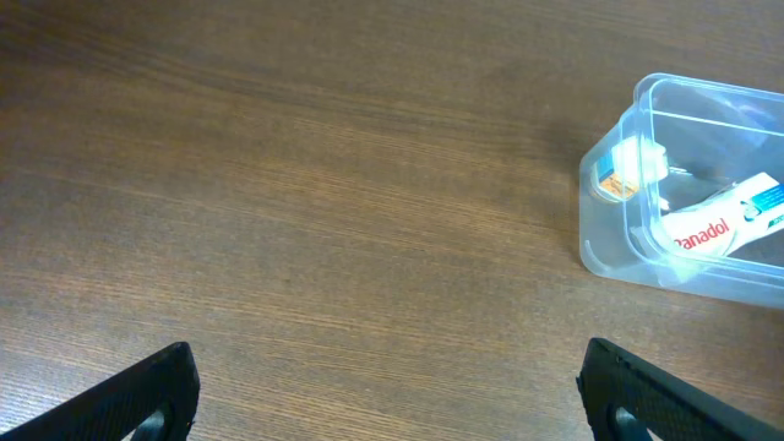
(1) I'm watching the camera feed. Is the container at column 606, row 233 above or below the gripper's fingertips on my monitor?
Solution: In the photo, the container at column 606, row 233 is above the gripper's fingertips.
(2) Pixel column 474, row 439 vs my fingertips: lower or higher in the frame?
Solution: Pixel column 474, row 439 is lower in the frame.
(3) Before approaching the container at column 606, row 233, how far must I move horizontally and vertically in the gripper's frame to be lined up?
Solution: Aligning the claw with the container at column 606, row 233 in the gripper frame takes 0.16 meters right and 0.07 meters down.
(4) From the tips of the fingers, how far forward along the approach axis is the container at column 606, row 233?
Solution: Only counting the approach direction, the container at column 606, row 233 is forward of the fingertip plane by 0.20 meters.
